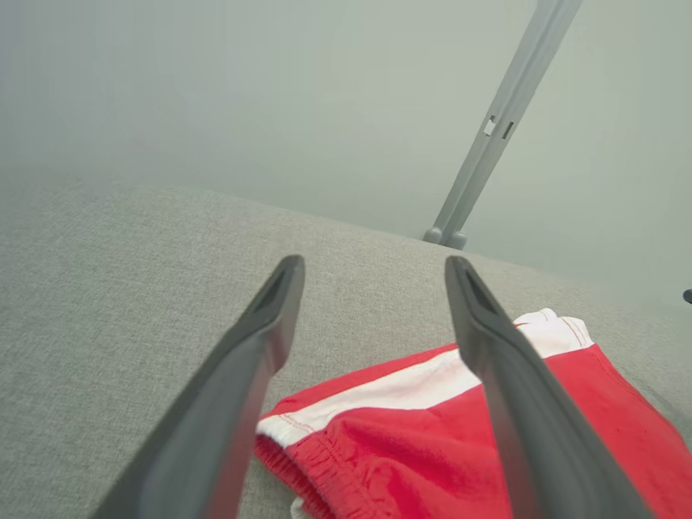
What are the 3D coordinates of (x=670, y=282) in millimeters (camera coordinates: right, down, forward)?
(897, 64, 905)

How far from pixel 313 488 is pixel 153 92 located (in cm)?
69.2

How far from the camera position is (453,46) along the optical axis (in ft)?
1.915

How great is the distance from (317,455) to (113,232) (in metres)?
0.264

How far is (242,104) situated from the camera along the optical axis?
2.081ft

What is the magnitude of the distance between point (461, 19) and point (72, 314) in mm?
663

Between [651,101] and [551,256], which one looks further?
[551,256]

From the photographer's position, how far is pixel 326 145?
0.681 m

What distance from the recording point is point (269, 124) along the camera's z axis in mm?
656

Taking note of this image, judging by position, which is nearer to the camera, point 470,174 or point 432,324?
point 432,324

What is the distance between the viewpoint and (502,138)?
682mm

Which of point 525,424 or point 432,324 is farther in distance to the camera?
point 432,324

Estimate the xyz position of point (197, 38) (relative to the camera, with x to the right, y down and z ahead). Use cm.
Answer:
(-24.7, -36.7, 57.4)

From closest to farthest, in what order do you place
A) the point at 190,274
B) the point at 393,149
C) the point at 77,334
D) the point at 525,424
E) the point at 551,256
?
the point at 525,424 → the point at 77,334 → the point at 190,274 → the point at 393,149 → the point at 551,256

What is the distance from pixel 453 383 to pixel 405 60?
55.9 centimetres

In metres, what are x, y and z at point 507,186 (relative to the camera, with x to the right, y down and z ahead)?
(0.354, -0.161, 0.745)

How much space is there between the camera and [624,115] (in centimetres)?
65.5

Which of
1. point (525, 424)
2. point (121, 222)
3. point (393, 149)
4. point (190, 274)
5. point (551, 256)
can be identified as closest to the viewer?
point (525, 424)

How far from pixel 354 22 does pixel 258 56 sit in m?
0.171

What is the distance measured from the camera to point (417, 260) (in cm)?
41.3

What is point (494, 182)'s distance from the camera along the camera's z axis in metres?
0.739

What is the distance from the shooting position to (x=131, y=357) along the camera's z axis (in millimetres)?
223

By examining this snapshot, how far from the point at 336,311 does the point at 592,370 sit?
0.751 ft
